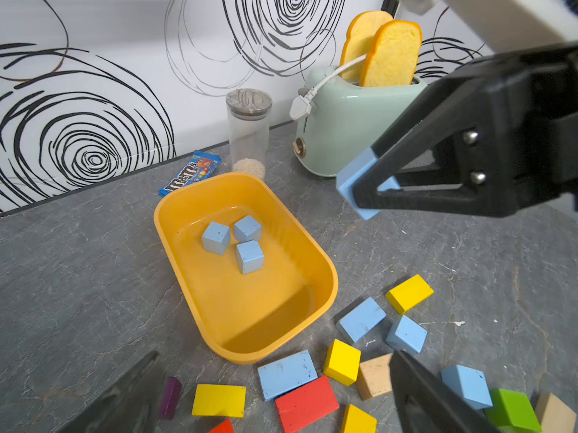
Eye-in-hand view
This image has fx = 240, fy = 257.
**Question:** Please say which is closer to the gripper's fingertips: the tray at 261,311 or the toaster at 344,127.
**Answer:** tray

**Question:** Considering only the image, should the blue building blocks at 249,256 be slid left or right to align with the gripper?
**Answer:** right

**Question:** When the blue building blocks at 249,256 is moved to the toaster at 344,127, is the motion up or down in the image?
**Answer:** up

